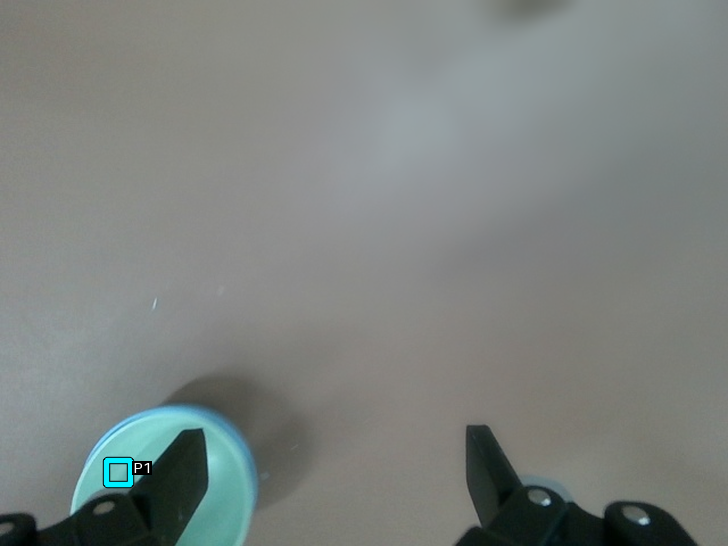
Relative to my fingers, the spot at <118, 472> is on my left.
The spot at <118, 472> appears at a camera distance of 13in.
